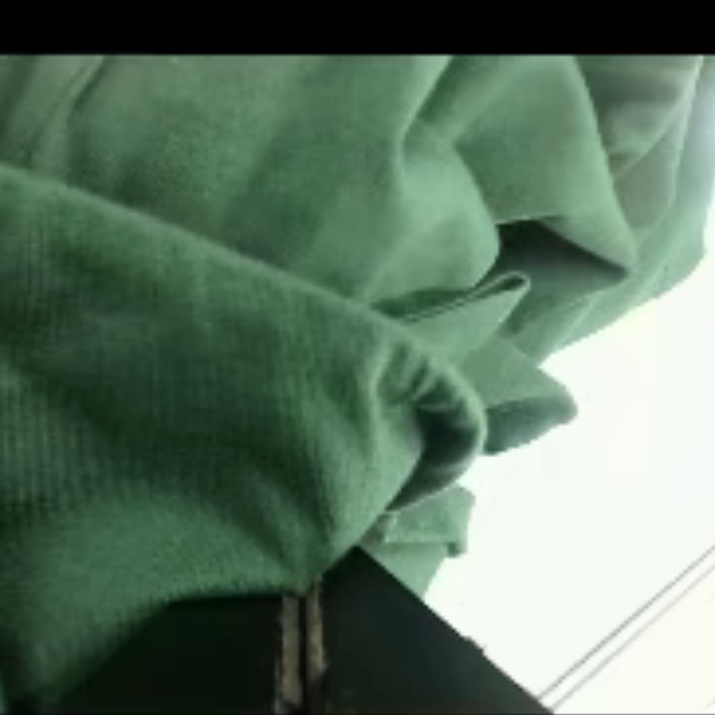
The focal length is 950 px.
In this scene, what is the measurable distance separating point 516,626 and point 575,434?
8.4 centimetres

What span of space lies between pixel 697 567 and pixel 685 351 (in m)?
0.145

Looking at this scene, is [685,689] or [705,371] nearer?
[705,371]

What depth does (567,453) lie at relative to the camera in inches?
14.03

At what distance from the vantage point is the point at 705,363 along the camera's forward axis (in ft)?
1.333

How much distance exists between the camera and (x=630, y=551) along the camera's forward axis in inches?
16.61

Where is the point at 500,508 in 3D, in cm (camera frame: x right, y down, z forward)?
(5.1, 5.4, 33.7)

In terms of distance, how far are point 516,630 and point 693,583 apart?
0.494 feet

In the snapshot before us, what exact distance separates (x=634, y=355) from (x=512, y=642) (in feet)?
0.409

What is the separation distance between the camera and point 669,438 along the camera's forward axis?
408 millimetres

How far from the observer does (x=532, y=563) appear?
1.204 ft

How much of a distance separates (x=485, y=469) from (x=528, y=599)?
0.083 m

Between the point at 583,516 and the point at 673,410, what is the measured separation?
0.063 m

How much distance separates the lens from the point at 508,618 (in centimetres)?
37.1

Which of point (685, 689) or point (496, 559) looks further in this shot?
point (685, 689)

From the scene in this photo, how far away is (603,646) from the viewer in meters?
0.440

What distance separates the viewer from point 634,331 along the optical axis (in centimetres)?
35.9

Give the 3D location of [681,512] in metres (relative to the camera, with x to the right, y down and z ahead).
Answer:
(0.151, 0.072, 0.444)

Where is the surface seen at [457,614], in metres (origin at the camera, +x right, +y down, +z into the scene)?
(0.037, 0.094, 0.344)

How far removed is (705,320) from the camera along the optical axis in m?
0.393
